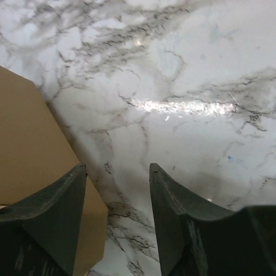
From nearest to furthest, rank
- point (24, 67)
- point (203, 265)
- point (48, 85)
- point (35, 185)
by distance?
point (203, 265)
point (35, 185)
point (48, 85)
point (24, 67)

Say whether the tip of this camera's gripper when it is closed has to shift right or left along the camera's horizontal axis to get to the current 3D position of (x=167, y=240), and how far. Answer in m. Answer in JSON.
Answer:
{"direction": "right", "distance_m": 0.025}

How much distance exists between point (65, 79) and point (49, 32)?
2.93 inches

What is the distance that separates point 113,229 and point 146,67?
16.1 cm

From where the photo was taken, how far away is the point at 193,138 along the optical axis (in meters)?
0.184

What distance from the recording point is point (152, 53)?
8.08 inches

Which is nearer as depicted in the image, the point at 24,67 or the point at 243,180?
the point at 243,180

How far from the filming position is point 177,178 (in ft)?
0.624

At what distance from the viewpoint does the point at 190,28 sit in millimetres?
187

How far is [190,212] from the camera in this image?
0.072 metres

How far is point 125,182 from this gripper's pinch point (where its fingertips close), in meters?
0.073

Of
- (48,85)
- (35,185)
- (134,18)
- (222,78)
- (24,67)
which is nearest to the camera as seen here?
(35,185)

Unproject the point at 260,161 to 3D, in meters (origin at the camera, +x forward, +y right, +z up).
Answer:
(0.159, 0.084, -0.016)

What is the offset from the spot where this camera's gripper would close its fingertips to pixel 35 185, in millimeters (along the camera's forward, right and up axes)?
(1, -55, -12)

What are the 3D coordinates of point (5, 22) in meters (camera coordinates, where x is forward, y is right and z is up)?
(0.344, -0.210, 0.183)

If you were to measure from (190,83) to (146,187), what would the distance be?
0.320 feet

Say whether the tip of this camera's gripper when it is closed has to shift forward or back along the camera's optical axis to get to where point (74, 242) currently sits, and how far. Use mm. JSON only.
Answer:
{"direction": "back", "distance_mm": 35}

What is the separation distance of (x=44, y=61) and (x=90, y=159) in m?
0.148

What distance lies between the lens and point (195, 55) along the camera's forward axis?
0.605 feet

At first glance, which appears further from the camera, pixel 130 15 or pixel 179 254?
pixel 130 15

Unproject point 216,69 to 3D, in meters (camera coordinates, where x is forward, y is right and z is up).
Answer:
(0.176, 0.060, 0.053)

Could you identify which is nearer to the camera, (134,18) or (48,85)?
(134,18)

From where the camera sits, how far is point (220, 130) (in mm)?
173

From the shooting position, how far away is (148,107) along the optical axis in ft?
0.677

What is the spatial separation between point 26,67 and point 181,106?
0.790 feet

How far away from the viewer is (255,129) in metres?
0.161

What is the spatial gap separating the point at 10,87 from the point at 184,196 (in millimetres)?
210
